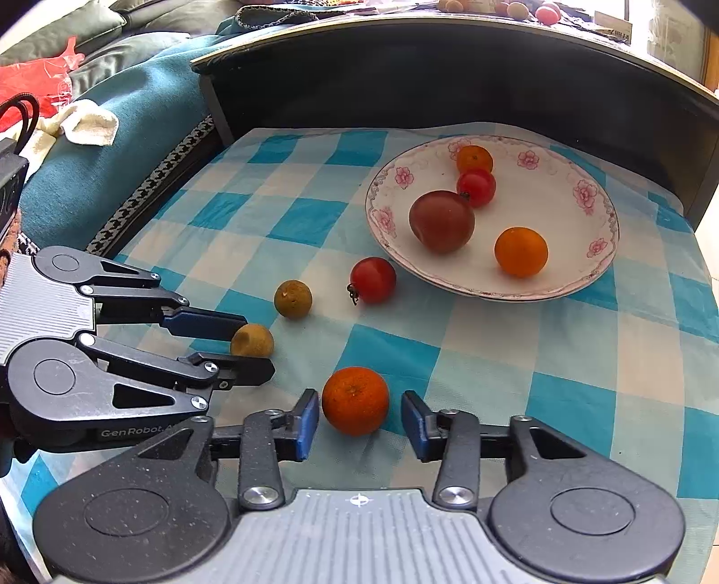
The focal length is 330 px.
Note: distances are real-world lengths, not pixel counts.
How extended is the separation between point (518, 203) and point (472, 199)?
41mm

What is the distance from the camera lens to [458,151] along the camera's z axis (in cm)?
26.2

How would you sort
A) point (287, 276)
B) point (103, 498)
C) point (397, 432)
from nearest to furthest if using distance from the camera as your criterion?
1. point (103, 498)
2. point (397, 432)
3. point (287, 276)

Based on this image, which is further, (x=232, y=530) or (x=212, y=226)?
(x=212, y=226)

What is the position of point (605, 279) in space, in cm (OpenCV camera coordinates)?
(17.5, -2.7, 18.9)

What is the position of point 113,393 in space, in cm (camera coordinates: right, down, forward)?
(-9.2, 2.8, 9.7)

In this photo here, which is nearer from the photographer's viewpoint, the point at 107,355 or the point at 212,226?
the point at 107,355

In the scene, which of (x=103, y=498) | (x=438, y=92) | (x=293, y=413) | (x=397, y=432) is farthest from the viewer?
(x=438, y=92)

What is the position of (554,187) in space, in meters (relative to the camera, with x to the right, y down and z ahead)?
(0.161, -0.107, 0.227)

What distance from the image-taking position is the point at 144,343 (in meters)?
0.24

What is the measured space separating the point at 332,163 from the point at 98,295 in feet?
0.88

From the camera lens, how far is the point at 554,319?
0.603ft

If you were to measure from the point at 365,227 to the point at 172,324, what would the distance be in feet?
0.54

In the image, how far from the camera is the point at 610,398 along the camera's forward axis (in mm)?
147

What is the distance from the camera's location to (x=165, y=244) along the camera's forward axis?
306 mm

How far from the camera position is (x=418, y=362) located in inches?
7.45

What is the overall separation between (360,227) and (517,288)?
136 mm

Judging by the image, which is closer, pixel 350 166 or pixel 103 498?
pixel 103 498

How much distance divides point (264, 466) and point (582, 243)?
0.23 metres

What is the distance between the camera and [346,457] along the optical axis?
165 mm

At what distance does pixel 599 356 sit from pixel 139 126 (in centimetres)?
53.0

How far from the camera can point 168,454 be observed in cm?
7.1

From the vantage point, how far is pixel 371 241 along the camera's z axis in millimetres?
254
